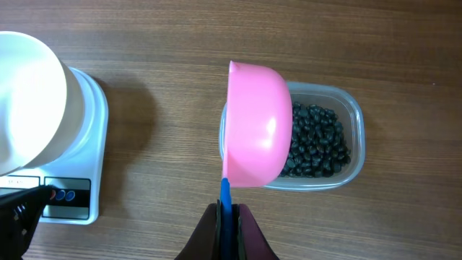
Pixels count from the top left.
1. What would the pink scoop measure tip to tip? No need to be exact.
2in
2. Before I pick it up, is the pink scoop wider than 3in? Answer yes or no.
No
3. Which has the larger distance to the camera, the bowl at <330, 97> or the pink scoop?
The bowl
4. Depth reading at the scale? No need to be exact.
12in
